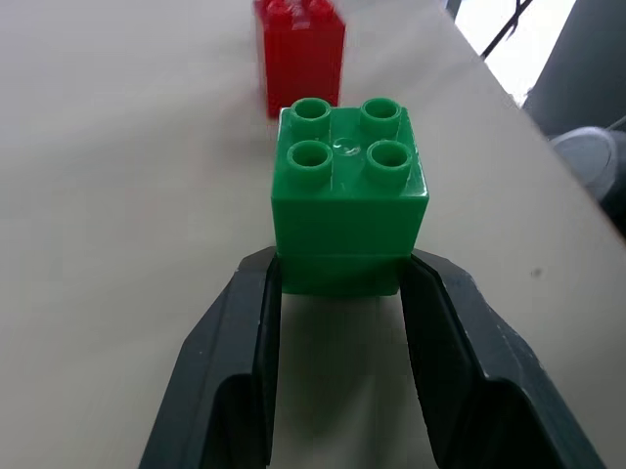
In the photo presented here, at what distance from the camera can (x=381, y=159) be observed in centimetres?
8.8

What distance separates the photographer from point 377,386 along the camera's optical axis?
0.305ft

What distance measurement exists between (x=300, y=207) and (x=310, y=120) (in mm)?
24

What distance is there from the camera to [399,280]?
0.332 ft

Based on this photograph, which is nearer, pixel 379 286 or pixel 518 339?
pixel 518 339

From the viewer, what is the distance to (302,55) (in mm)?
153

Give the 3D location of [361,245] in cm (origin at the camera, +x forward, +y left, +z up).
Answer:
(9.0, -1.1, -0.2)

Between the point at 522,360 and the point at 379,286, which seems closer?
the point at 522,360

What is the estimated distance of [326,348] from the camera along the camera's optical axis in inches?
3.82

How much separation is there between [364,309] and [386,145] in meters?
0.04

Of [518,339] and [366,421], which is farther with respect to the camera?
[366,421]

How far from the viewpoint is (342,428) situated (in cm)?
8.8

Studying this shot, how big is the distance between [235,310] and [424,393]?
0.04 metres

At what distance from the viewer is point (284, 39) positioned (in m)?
0.15

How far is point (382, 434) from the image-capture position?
8.8 cm

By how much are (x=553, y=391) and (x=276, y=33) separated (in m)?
0.14

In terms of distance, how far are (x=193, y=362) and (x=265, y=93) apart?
0.14m

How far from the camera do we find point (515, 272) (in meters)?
0.11

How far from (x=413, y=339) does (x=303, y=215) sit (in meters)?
0.04

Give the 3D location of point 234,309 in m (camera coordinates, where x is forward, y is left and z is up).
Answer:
(0.070, 0.014, -0.013)

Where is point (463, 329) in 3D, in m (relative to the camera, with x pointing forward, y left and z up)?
(0.065, -0.025, -0.016)
